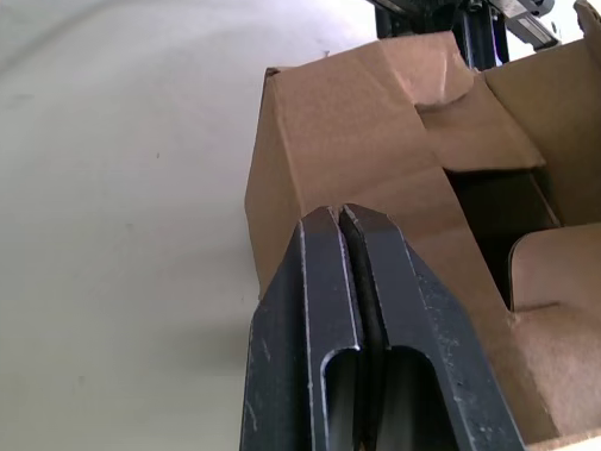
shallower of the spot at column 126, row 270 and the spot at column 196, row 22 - The spot at column 126, row 270
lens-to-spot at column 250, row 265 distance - 16.2 cm
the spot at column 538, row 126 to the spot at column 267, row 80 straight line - 7.1 cm
